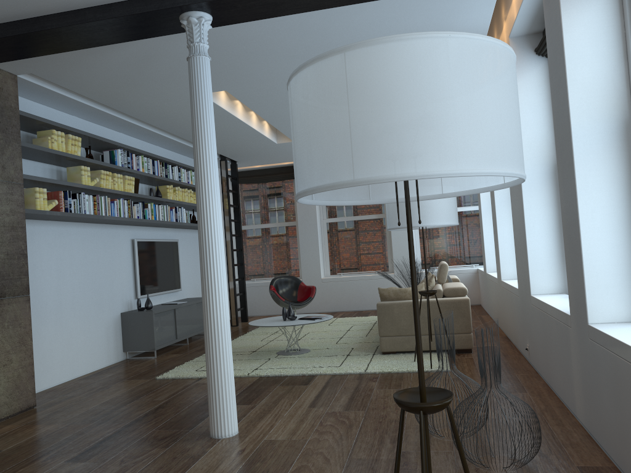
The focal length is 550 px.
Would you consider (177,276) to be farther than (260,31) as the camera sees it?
Yes

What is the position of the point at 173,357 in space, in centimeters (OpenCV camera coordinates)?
(-180, 153, 692)

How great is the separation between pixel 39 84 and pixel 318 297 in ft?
22.0

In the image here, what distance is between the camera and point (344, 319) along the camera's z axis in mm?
9263

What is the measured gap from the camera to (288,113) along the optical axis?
701 centimetres

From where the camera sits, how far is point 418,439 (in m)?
3.36

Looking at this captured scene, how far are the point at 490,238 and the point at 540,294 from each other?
12.9ft

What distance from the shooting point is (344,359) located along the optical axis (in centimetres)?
588

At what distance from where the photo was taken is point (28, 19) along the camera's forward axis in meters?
3.87

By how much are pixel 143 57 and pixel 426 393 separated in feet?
13.4

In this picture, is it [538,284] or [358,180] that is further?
[538,284]

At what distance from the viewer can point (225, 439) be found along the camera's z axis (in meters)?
3.63

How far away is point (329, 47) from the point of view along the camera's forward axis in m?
4.85

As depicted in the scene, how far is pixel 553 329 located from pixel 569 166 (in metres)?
1.37

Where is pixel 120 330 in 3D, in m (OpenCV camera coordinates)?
(-2.49, 1.20, 6.98)

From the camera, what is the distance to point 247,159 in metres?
10.1

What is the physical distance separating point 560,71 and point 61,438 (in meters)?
4.13

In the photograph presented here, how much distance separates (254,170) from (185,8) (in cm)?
768

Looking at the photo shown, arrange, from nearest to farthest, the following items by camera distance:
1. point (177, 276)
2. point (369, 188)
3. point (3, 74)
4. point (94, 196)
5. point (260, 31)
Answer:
point (369, 188), point (260, 31), point (3, 74), point (94, 196), point (177, 276)

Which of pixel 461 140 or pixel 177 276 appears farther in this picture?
pixel 177 276

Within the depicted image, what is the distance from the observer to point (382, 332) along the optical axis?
6.01m

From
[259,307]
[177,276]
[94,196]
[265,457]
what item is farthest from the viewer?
[259,307]

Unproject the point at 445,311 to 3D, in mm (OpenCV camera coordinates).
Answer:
(1395, 805, 5877)
